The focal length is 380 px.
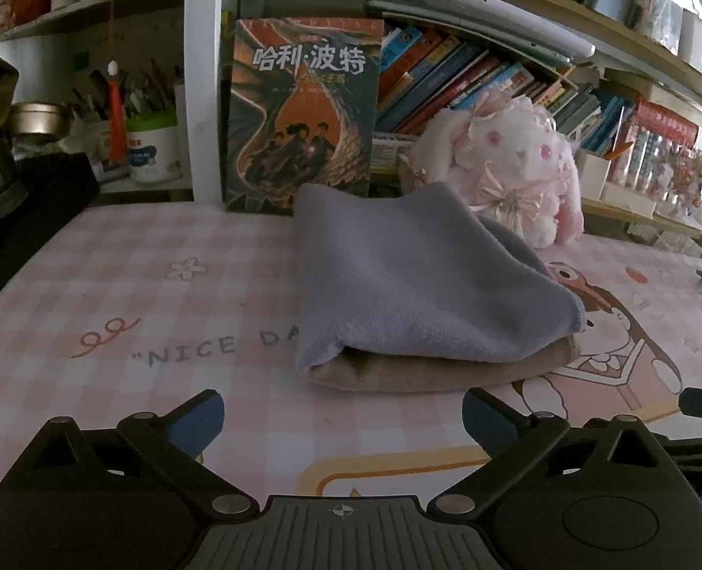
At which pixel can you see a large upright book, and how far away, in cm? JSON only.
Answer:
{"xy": [303, 117], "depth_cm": 37.9}

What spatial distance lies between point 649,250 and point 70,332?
763 mm

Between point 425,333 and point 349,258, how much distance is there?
0.233ft

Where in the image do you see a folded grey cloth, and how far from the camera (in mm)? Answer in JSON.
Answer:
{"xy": [410, 280], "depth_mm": 244}

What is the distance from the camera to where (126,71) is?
537mm

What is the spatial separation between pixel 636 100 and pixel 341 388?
691mm

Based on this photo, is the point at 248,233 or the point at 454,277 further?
the point at 248,233

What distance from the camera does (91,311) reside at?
266mm

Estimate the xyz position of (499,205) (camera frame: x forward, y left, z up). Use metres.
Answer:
(0.391, -0.163, 0.088)

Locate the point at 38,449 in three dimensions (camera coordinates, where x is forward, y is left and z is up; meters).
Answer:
(0.060, 0.073, -0.037)

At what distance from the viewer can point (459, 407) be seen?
226mm

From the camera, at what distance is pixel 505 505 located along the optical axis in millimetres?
55

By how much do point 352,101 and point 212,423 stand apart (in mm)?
352

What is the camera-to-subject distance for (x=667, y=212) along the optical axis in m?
0.525

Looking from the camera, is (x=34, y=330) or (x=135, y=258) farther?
(x=135, y=258)

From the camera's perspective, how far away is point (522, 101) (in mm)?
350

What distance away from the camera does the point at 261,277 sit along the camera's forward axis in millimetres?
323

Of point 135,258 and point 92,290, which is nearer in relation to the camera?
point 92,290

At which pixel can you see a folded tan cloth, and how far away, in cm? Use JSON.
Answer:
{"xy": [425, 370], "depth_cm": 22.5}

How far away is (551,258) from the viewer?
1.336ft
